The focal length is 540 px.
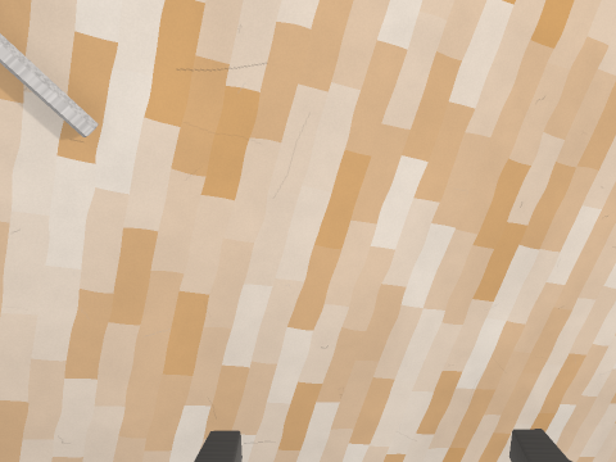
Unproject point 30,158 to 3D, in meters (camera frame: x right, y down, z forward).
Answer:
(-0.114, -0.030, 0.225)

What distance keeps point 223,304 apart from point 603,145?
223 mm

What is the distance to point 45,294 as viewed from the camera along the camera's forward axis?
0.819ft

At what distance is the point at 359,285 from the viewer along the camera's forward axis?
0.292 meters

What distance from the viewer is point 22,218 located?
23.4 cm

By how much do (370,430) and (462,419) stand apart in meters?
0.066

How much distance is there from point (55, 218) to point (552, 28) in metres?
0.247

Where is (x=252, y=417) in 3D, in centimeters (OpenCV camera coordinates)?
(-3.2, 10.6, 31.0)

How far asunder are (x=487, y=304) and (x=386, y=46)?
165 mm

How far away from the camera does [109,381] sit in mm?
277

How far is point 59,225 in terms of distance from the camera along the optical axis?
0.783 ft

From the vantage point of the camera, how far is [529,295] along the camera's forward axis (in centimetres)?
32.7

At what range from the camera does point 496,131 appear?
27.5cm

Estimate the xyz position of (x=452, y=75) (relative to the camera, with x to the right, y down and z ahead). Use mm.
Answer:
(69, -74, 257)

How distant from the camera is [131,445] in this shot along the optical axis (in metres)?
0.296

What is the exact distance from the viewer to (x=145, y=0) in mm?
212

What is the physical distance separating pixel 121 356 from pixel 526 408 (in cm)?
26.8

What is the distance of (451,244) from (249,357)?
0.126 meters
